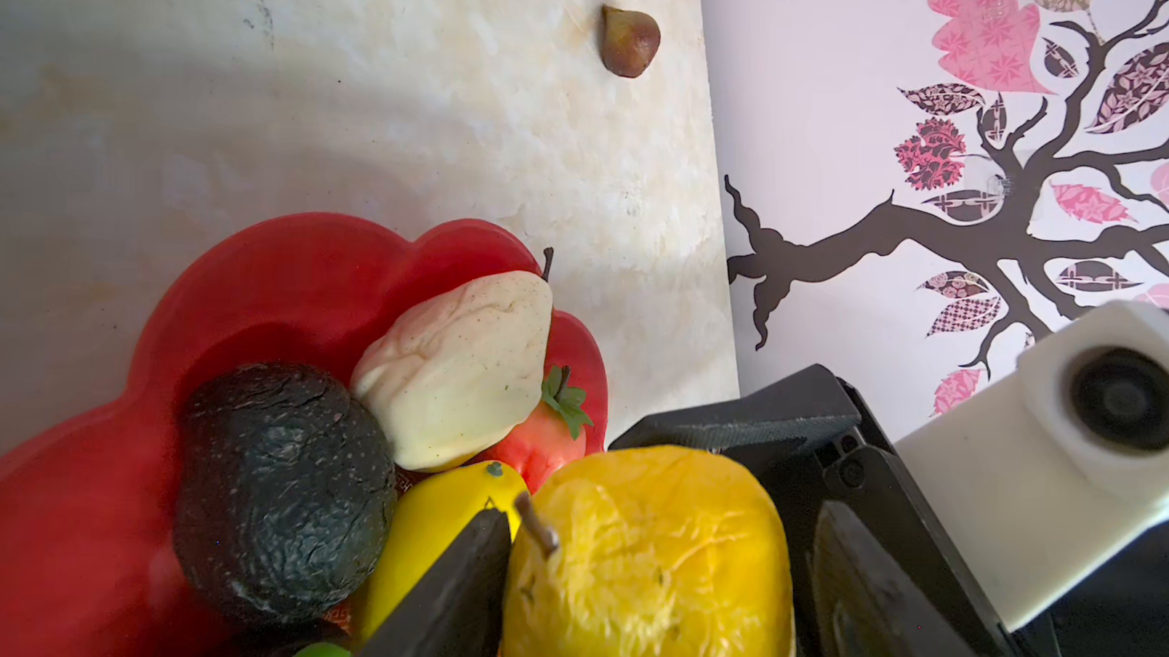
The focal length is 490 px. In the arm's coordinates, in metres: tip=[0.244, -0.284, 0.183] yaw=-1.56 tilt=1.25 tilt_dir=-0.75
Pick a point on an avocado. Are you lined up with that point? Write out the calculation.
Avocado: at (288, 496)
Where the gripper would land, going straight down: (655, 537)
Offset right in the picture ≈ -0.003 m
Offset up in the picture ≈ 0.001 m
Picture right, in the arm's axes = (cos(yaw), sin(yaw)) = (cos(-1.56), sin(-1.56)) = (0.011, -1.000)
Picture up, in the arm's axes = (-sin(yaw), cos(yaw)) = (1.000, 0.011)
Move = offset right × picture right + offset up × picture up = -0.003 × (0.011, -1.000) + 0.001 × (1.000, 0.011) = (0.001, 0.003) m
New position = tip + move = (0.244, -0.284) + (0.001, 0.003) = (0.245, -0.281) m
Distance to move = √(0.001² + 0.003²) = 0.003 m
Lined up (within 0.02 m)? 0.003 < 0.02, so yes
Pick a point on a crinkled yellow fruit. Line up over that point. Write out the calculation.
Crinkled yellow fruit: at (651, 620)
Where the gripper would land, going straight down: (655, 537)
Offset right in the picture ≈ -0.020 m
Offset up in the picture ≈ -0.007 m
Picture right, in the arm's axes = (cos(yaw), sin(yaw)) = (cos(-1.56), sin(-1.56)) = (0.011, -1.000)
Picture up, in the arm's axes = (-sin(yaw), cos(yaw)) = (1.000, 0.011)
Move = offset right × picture right + offset up × picture up = -0.020 × (0.011, -1.000) + (-0.007) × (1.000, 0.011) = (-0.007, 0.020) m
New position = tip + move = (0.244, -0.284) + (-0.007, 0.020) = (0.237, -0.264) m
Distance to move = √((-0.007)² + 0.020²) = 0.021 m
Lined up before the move (within 0.02 m)? 0.021 ≥ 0.02, so no
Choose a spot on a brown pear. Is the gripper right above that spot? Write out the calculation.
Brown pear: at (632, 30)
Where the gripper would land, going straight down: (655, 537)
Offset right in the picture ≈ 0.198 m (measured in the arm's xy plane; from this camera angle, the point appears left of the landing spot)
Offset up in the picture ≈ 0.310 m
Picture right, in the arm's axes = (cos(yaw), sin(yaw)) = (cos(-1.56), sin(-1.56)) = (0.011, -1.000)
Picture up, in the arm's axes = (-sin(yaw), cos(yaw)) = (1.000, 0.011)
Move = offset right × picture right + offset up × picture up = 0.198 × (0.011, -1.000) + 0.310 × (1.000, 0.011) = (0.312, -0.195) m
New position = tip + move = (0.244, -0.284) + (0.312, -0.195) = (0.556, -0.479) m
Distance to move = √(0.312² + (-0.195)²) = 0.368 m
Lined up (within 0.02 m)? 0.368 ≥ 0.02, so no
